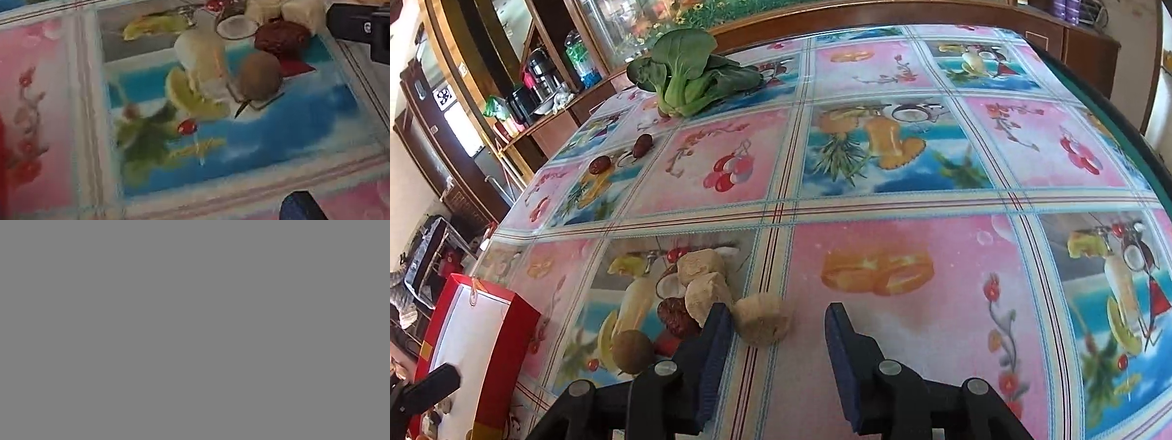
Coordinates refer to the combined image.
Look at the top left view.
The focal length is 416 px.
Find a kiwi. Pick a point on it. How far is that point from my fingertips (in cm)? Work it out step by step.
Where the fingertips would meet: at (136, 196), depth ~ 13.1 cm
Kiwi: at (258, 76), depth ~ 19.0 cm
Ahead = object depth - fingertip depth = 19.0 - 13.1 = 5.9 cm
Right of the fingertips ~ 5.8 cm
Down from the fingertips ~ -4.0 cm
Total distance = sqrt(ahead**2 + right**2 + down**2) = sqrt(5.9**2 + 5.8**2 + (-4.0)**2) = 9.2 cm
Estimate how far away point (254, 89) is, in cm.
19.1
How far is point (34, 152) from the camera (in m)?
0.198
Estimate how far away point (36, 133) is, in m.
0.205
